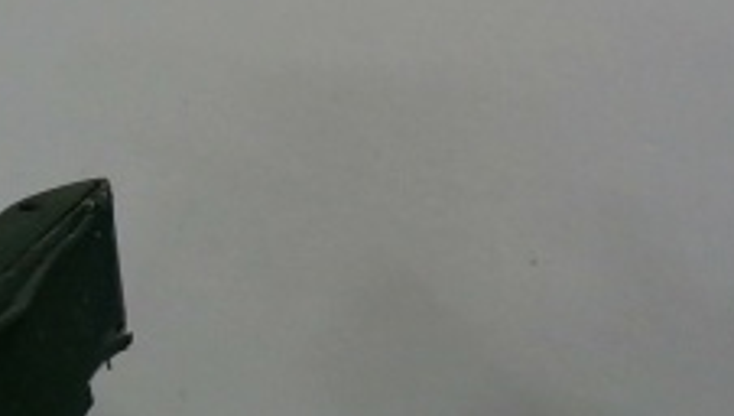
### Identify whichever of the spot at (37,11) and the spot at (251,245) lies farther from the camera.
spot at (37,11)

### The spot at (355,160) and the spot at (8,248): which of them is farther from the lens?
spot at (355,160)

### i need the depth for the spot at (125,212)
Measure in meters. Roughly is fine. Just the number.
0.15

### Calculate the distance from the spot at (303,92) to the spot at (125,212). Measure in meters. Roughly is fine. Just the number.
0.05

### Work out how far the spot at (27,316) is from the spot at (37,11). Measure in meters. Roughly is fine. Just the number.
0.14

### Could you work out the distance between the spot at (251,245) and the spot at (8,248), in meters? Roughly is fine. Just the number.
0.08

